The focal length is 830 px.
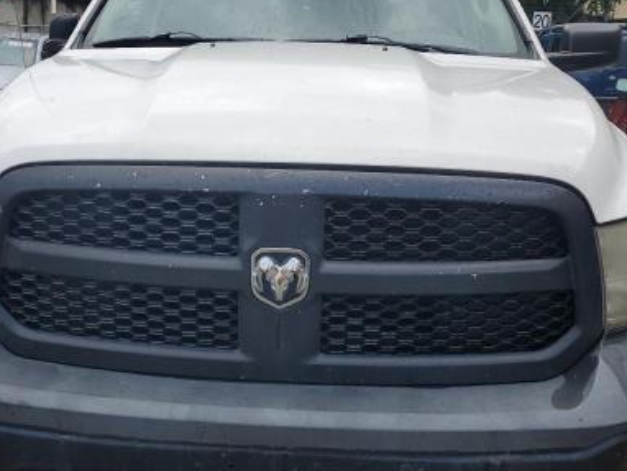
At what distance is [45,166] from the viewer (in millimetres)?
1738

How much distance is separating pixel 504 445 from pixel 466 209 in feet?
1.58

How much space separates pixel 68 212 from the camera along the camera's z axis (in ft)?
5.74

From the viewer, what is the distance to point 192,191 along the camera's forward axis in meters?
1.68

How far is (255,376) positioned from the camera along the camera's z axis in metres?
1.74

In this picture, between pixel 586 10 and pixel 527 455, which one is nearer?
pixel 527 455

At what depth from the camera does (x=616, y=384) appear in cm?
177

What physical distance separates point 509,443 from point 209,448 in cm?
60

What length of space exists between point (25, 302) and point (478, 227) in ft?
3.25

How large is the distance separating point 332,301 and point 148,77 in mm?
868

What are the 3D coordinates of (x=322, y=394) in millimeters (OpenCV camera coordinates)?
(18, 330, 1728)

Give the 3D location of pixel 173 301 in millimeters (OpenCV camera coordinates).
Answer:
(-299, 139, 1759)

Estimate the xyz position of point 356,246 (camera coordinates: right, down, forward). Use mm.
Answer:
(90, 24, 1726)

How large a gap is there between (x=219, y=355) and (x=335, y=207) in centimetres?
40

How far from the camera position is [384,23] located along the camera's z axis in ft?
10.0

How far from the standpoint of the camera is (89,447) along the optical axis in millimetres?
1665

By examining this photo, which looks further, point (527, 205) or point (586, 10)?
point (586, 10)

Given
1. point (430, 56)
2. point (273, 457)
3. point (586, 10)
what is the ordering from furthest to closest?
point (586, 10) → point (430, 56) → point (273, 457)

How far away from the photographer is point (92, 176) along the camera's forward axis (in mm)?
1708

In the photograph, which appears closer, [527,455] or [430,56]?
[527,455]

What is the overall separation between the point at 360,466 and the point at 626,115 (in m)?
8.88

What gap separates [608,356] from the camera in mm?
1809

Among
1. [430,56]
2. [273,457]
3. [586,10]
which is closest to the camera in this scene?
[273,457]
